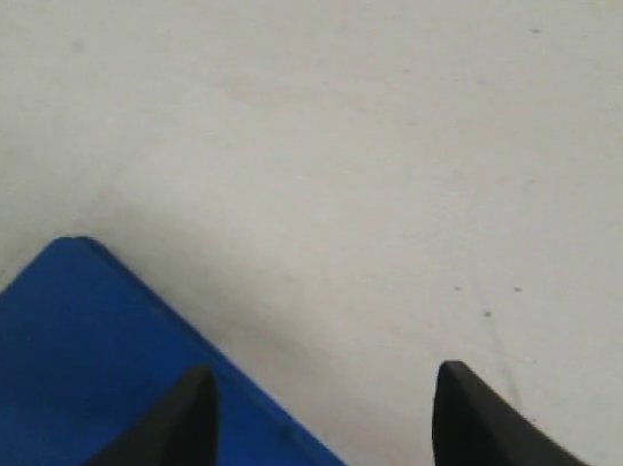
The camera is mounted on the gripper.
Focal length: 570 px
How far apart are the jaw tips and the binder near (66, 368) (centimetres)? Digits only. 6.4
